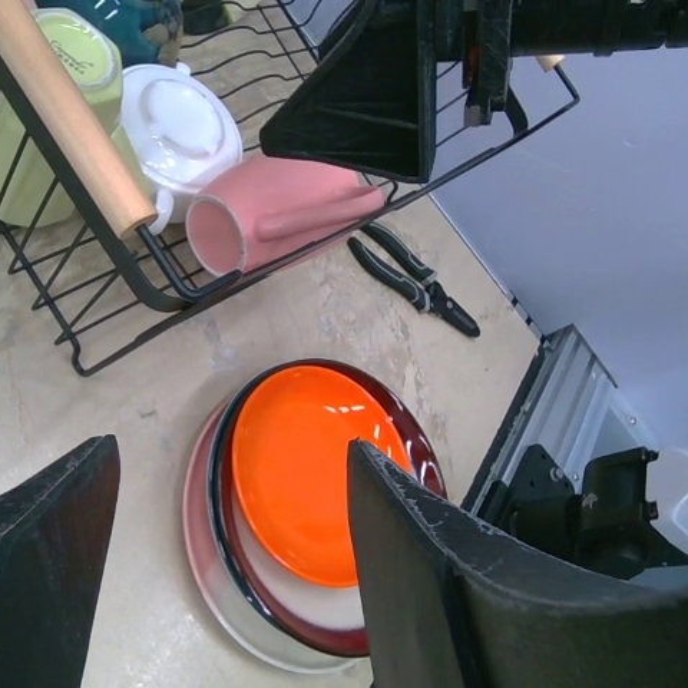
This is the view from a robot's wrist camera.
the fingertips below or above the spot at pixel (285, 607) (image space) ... above
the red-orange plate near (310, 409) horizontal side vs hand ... right
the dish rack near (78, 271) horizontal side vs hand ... left
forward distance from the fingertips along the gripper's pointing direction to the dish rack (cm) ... 24.5
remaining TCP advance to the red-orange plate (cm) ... 18.4
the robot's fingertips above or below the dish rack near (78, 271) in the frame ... below
